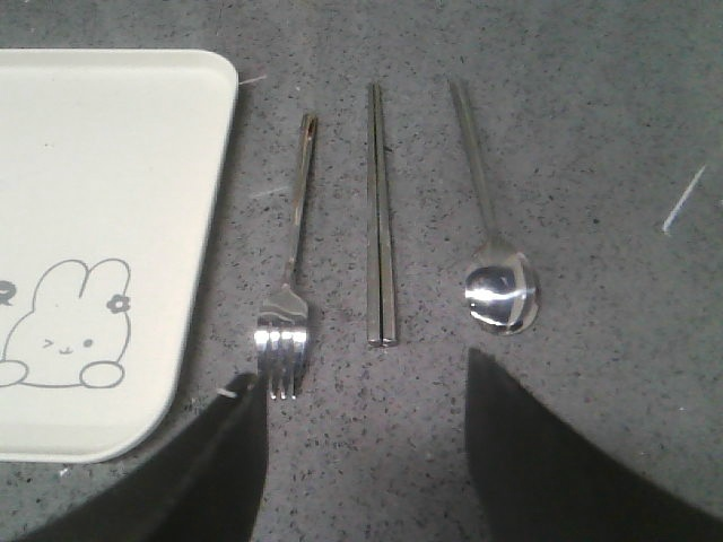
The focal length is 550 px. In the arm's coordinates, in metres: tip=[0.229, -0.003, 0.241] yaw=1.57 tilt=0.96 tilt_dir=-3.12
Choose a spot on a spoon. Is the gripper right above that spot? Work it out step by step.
Spoon: at (501, 282)
Where the gripper would land: (388, 522)
Offset right in the image ≈ 0.063 m
Offset up in the image ≈ 0.110 m
Image right, in the arm's axes = (cos(yaw), sin(yaw)) = (cos(1.57), sin(1.57)) = (0.001, 1.000)
Image up, in the arm's axes = (-sin(yaw), cos(yaw)) = (-1.000, 0.001)
Move = offset right × image right + offset up × image up = 0.063 × (0.001, 1.000) + 0.110 × (-1.000, 0.001) = (-0.110, 0.063) m
New position = tip + move = (0.229, -0.003) + (-0.110, 0.063) = (0.119, 0.060) m
Distance to move = √((-0.110)² + 0.063²) = 0.127 m
Lined up (within 0.02 m)? 0.127 ≥ 0.02, so no
